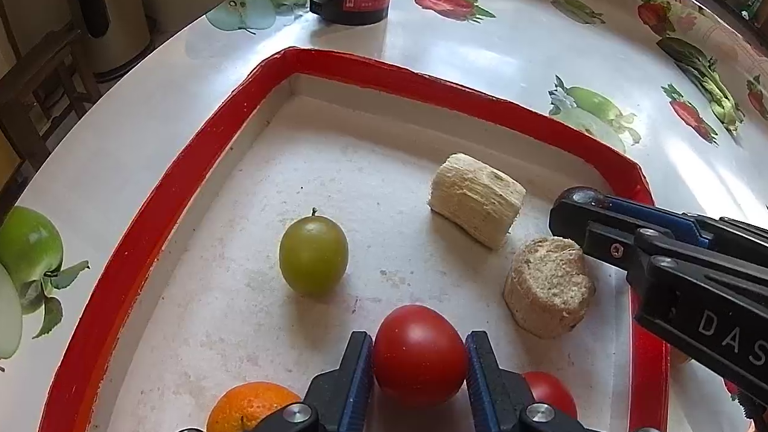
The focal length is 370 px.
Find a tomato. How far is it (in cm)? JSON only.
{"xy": [421, 363], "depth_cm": 10.2}
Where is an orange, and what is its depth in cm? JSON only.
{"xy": [247, 404], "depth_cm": 8.7}
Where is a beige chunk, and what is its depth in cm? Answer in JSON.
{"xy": [548, 289], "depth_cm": 12.4}
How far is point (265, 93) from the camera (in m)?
0.164
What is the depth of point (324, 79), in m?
0.178
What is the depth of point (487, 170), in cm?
14.4
